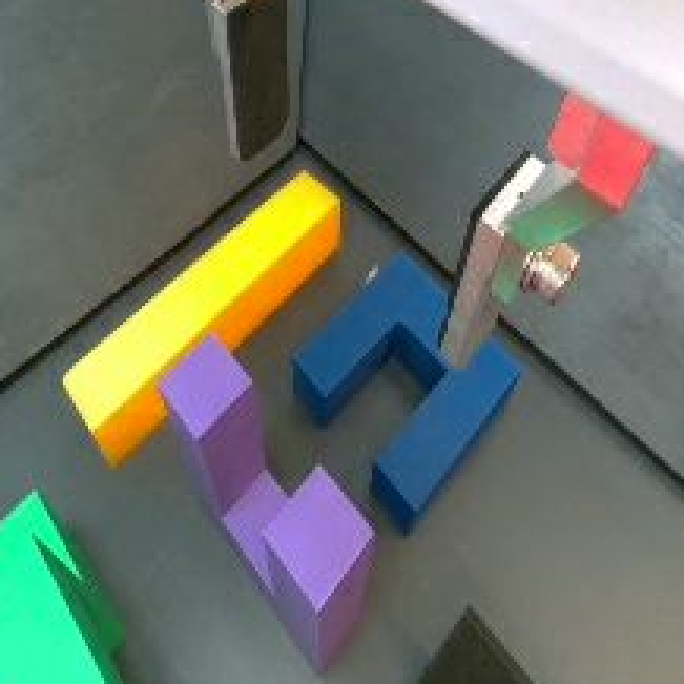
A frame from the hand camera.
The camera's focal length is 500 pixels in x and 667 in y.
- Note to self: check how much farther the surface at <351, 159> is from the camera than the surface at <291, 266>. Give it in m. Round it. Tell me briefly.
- Looks like 0.06 m.
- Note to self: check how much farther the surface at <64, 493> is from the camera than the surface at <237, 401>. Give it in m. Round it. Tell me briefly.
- Looks like 0.08 m.
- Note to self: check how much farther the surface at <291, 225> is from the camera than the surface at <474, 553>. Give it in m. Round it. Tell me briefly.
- Looks like 0.06 m.
